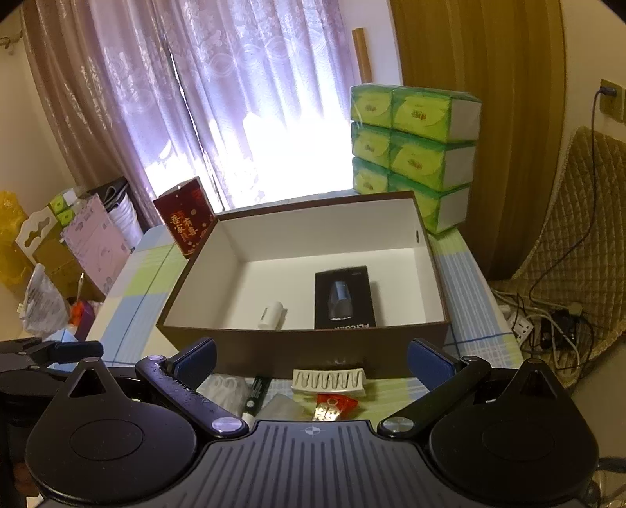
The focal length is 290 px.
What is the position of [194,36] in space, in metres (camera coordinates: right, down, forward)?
(-0.565, -1.122, 0.973)

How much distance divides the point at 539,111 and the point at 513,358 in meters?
0.662

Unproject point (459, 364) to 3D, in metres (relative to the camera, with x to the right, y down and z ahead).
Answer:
(0.050, 0.032, 0.087)

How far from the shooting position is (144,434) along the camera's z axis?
47mm

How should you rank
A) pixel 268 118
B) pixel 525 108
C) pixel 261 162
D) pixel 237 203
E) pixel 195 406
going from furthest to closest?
pixel 237 203, pixel 261 162, pixel 268 118, pixel 525 108, pixel 195 406

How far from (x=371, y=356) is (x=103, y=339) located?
1.775 ft

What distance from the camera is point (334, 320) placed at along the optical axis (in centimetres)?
37.1

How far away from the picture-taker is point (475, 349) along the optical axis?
338mm

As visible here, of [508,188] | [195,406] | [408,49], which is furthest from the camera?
[508,188]

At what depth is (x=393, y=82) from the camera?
578mm

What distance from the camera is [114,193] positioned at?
1.294 m

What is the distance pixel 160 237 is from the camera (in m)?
0.737

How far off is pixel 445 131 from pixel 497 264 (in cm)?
67.5

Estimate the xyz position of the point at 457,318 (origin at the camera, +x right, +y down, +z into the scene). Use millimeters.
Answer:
(208, 68, 380)

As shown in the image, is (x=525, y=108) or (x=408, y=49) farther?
(x=525, y=108)

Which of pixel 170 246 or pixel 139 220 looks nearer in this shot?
pixel 170 246

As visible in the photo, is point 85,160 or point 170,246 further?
point 85,160

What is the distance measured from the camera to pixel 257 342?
0.307 meters

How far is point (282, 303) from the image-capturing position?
47.3 cm

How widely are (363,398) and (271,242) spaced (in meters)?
0.316

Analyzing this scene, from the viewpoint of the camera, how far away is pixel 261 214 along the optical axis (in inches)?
19.11

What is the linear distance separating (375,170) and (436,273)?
0.344 m

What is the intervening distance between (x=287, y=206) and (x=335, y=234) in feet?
0.306
